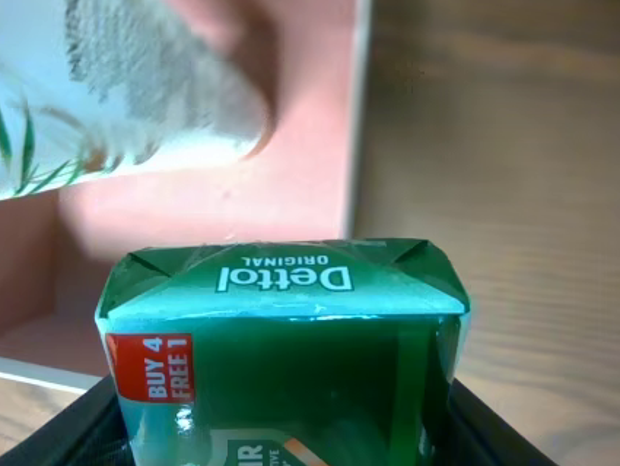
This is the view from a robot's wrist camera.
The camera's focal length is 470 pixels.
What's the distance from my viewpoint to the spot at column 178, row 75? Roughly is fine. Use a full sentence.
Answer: The spot at column 178, row 75 appears at a camera distance of 15cm.
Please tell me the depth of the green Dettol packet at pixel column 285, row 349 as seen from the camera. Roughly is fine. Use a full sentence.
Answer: The distance between the lens and the green Dettol packet at pixel column 285, row 349 is 7cm.
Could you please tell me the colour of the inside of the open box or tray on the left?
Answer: Pink
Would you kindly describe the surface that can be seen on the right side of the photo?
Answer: It is a brown surface with a wood-grain look.
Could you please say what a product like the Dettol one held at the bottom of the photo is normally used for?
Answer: Washing and killing germs
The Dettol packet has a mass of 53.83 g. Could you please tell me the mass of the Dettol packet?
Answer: The mass of the Dettol packet is 53.83 g.
